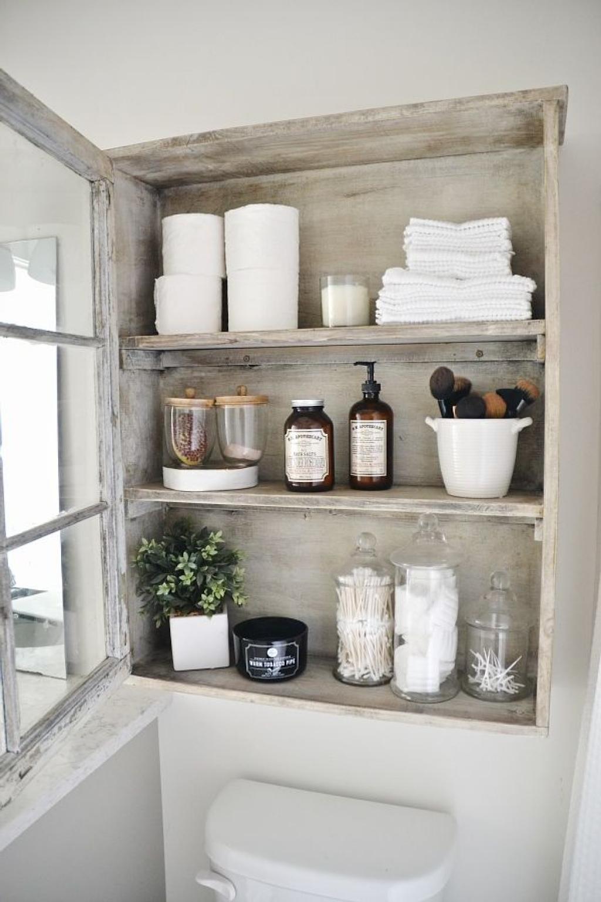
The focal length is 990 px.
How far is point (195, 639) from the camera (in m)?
1.638
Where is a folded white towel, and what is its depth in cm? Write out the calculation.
Pixel: (454, 284)
Opposite edges: (382, 279), (535, 286)
Apparent size = √((535 − 382)² + (286 − 279)²) = 153 px
Physical size ≈ 22.3 cm
Depth = focal length × physical size ÷ apparent size = 990 × 22.3 ÷ 153 = 144.3 cm
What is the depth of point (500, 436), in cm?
143.4
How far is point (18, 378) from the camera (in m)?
1.325
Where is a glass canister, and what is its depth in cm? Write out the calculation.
Pixel: (426, 615)
Opposite edges: (424, 700), (426, 514)
Apparent size = √((426 − 424)² + (700 − 514)²) = 186 px
Physical size ≈ 28.5 cm
Depth = focal length × physical size ÷ apparent size = 990 × 28.5 ÷ 186 = 151.7 cm
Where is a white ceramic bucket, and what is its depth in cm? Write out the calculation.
Pixel: (476, 454)
Opposite edges: (438, 457), (515, 452)
Apparent size = √((515 − 438)² + (457 − 452)²) = 77 px
Physical size ≈ 11.4 cm
Depth = focal length × physical size ÷ apparent size = 990 × 11.4 ÷ 77 = 146.6 cm
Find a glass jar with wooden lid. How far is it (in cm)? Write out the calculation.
Pixel: (188, 430)
Opposite edges: (185, 468), (193, 389)
Apparent size = √((193 − 185)² + (468 − 389)²) = 79 px
Physical size ≈ 12.9 cm
Depth = focal length × physical size ÷ apparent size = 990 × 12.9 ÷ 79 = 161.7 cm
